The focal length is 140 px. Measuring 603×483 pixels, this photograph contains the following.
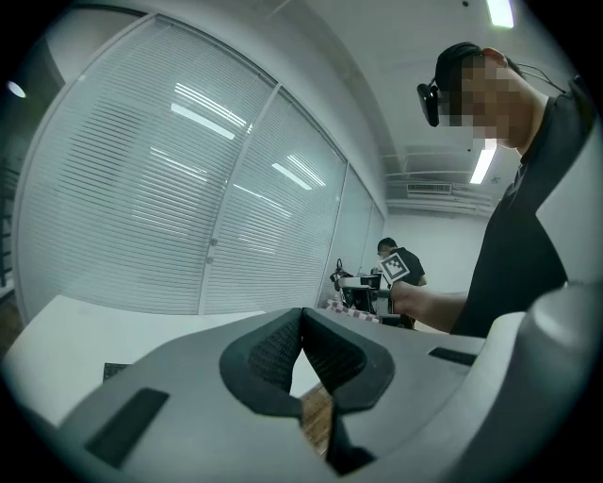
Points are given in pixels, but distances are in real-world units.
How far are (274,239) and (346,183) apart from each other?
4.100 ft

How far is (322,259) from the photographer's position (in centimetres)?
159.7

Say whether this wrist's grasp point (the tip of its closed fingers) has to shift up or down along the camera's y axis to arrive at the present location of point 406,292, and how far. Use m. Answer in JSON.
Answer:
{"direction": "down", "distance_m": 0.078}

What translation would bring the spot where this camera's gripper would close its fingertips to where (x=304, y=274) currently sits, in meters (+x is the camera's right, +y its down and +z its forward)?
(0.019, 0.285, 1.294)

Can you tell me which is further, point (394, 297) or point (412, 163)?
point (412, 163)

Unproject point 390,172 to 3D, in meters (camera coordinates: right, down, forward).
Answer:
(2.179, -1.685, 2.981)

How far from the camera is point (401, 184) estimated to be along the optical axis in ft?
10.029

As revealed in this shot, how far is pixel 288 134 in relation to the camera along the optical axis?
1007 mm

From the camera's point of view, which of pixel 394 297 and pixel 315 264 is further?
pixel 315 264

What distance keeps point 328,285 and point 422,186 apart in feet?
10.299

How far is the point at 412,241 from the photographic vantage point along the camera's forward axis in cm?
304.8

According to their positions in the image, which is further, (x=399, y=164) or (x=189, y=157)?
(x=399, y=164)

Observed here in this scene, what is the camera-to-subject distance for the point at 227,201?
766mm

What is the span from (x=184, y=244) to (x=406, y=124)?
3.325m

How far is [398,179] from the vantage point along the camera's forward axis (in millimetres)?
3018

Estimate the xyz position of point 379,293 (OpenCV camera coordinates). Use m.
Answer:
(0.197, 0.137, 0.325)

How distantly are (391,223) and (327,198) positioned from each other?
2.822 m

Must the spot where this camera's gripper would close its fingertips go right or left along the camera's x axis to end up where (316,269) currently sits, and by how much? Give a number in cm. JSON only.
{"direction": "right", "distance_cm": 14.5}

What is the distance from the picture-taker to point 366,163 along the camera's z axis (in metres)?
2.051

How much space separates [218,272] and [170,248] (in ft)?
1.012

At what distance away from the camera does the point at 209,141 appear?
0.619 meters

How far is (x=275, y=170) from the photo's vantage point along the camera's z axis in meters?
0.982

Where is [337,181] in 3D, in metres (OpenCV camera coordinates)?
(0.424, -0.701, 1.594)

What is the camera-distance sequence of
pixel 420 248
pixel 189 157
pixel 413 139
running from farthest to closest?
pixel 420 248
pixel 413 139
pixel 189 157

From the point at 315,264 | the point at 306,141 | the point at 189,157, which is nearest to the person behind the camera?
the point at 189,157

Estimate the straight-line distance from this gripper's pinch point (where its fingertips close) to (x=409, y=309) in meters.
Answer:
0.337

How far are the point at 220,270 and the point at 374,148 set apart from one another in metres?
3.139
